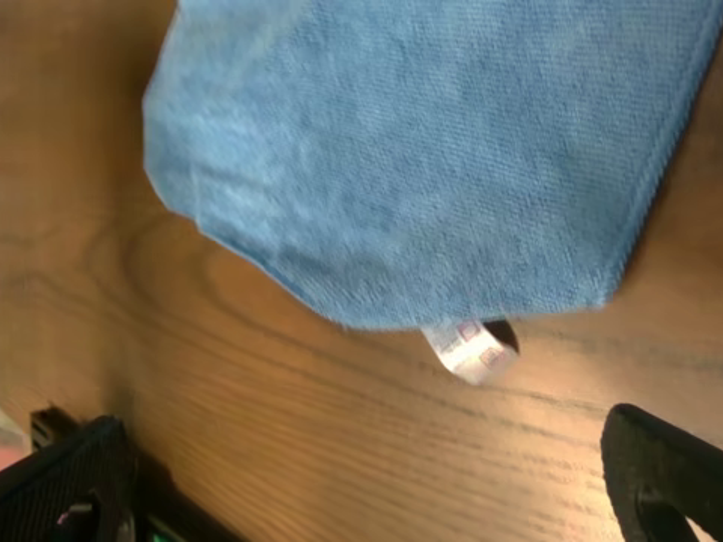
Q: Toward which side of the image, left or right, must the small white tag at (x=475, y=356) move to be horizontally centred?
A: left
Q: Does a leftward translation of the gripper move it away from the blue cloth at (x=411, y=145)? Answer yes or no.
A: yes
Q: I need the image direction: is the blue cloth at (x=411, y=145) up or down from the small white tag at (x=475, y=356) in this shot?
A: up
